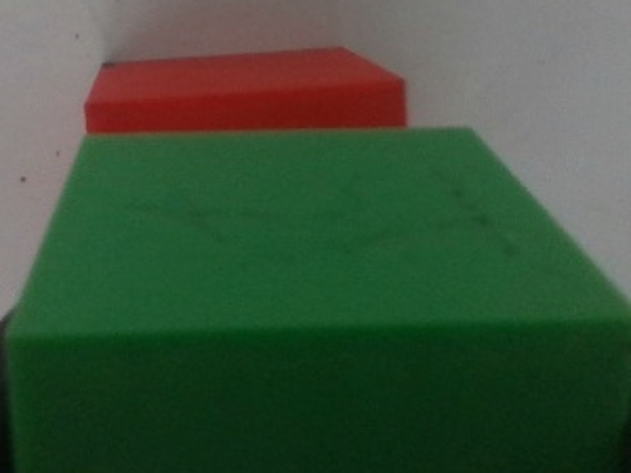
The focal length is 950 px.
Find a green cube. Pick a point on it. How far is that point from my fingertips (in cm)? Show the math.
Where the fingertips would meet: pixel (301, 338), depth: about 11.9 cm
Green cube: pixel (318, 314), depth: about 8.9 cm
Ahead = object depth - fingertip depth = 8.9 - 11.9 = -3.0 cm
Right of the fingertips: about 0.1 cm
Down from the fingertips: about -0.9 cm
Distance = sqrt(ahead^2 + right^2 + down^2) = sqrt((-3.0)^2 + 0.1^2 + (-0.9)^2) = 3.1 cm
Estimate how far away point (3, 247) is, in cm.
19.5
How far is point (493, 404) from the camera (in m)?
0.088
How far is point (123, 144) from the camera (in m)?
0.135
